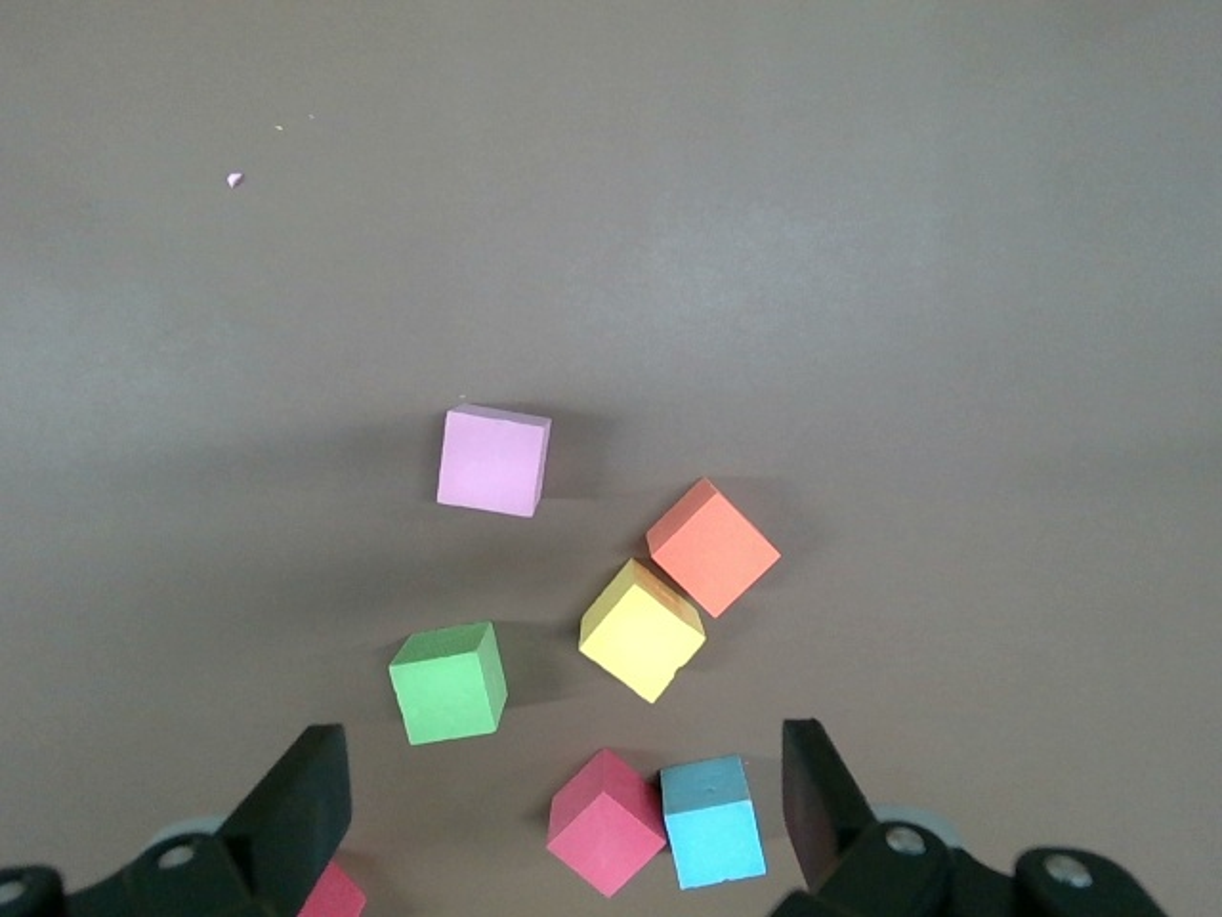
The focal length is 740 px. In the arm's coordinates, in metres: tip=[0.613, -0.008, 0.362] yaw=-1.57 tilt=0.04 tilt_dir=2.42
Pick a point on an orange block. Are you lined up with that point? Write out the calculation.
Orange block: at (701, 543)
Spot straight below the gripper: (607, 471)
Offset right in the picture ≈ 0.061 m
Offset up in the picture ≈ -0.038 m
Picture right, in the arm's axes = (cos(yaw), sin(yaw)) = (cos(-1.57), sin(-1.57)) = (0.001, -1.000)
Picture up, in the arm's axes = (-sin(yaw), cos(yaw)) = (1.000, 0.001)
Move = offset right · picture right + offset up · picture up = 0.061 · (0.001, -1.000) + (-0.038) · (1.000, 0.001) = (-0.038, -0.061) m
New position = tip + move = (0.613, -0.008) + (-0.038, -0.061) = (0.575, -0.069) m
Length of the move = √((-0.038)² + (-0.061)²) = 0.072 m
Lined up (within 0.02 m)? 0.072 ≥ 0.02, so no
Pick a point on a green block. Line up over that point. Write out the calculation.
Green block: at (447, 677)
Spot straight below the gripper: (607, 471)
Offset right in the picture ≈ -0.105 m
Offset up in the picture ≈ -0.126 m
Picture right, in the arm's axes = (cos(yaw), sin(yaw)) = (cos(-1.57), sin(-1.57)) = (0.001, -1.000)
Picture up, in the arm's axes = (-sin(yaw), cos(yaw)) = (1.000, 0.001)
Move = offset right · picture right + offset up · picture up = -0.105 · (0.001, -1.000) + (-0.126) · (1.000, 0.001) = (-0.126, 0.105) m
New position = tip + move = (0.613, -0.008) + (-0.126, 0.105) = (0.487, 0.097) m
Length of the move = √((-0.126)² + 0.105²) = 0.164 m
Lined up to begin with (within 0.02 m)? 0.164 ≥ 0.02, so no
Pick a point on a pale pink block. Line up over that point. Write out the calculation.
Pale pink block: at (493, 449)
Spot straight below the gripper: (607, 471)
Offset right in the picture ≈ -0.070 m
Offset up in the picture ≈ 0.024 m
Picture right, in the arm's axes = (cos(yaw), sin(yaw)) = (cos(-1.57), sin(-1.57)) = (0.001, -1.000)
Picture up, in the arm's axes = (-sin(yaw), cos(yaw)) = (1.000, 0.001)
Move = offset right · picture right + offset up · picture up = -0.070 · (0.001, -1.000) + 0.024 · (1.000, 0.001) = (0.024, 0.070) m
New position = tip + move = (0.613, -0.008) + (0.024, 0.070) = (0.637, 0.062) m
Length of the move = √(0.024² + 0.070²) = 0.074 m
Lined up to begin with (within 0.02 m)? 0.074 ≥ 0.02, so no
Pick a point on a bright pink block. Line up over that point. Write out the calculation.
Bright pink block: at (604, 830)
Spot straight below the gripper: (607, 471)
Offset right in the picture ≈ -0.004 m
Offset up in the picture ≈ -0.240 m
Picture right, in the arm's axes = (cos(yaw), sin(yaw)) = (cos(-1.57), sin(-1.57)) = (0.001, -1.000)
Picture up, in the arm's axes = (-sin(yaw), cos(yaw)) = (1.000, 0.001)
Move = offset right · picture right + offset up · picture up = -0.004 · (0.001, -1.000) + (-0.240) · (1.000, 0.001) = (-0.240, 0.004) m
New position = tip + move = (0.613, -0.008) + (-0.240, 0.004) = (0.373, -0.004) m
Length of the move = √((-0.240)² + 0.004²) = 0.240 m
Lined up to begin with (within 0.02 m)? 0.240 ≥ 0.02, so no
